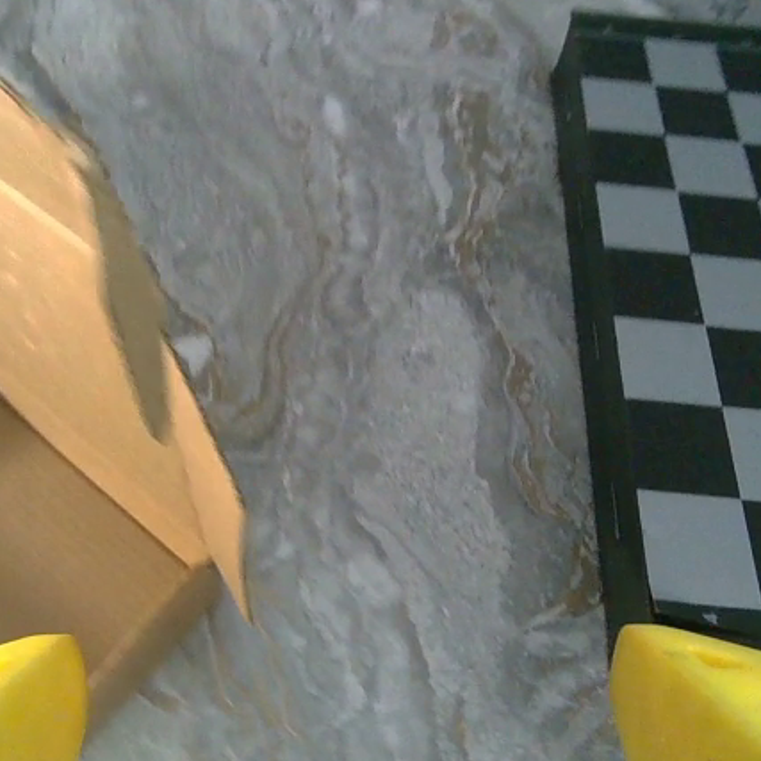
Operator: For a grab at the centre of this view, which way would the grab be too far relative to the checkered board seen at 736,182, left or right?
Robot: left
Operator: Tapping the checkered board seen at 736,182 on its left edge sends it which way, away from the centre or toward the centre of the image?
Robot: away from the centre
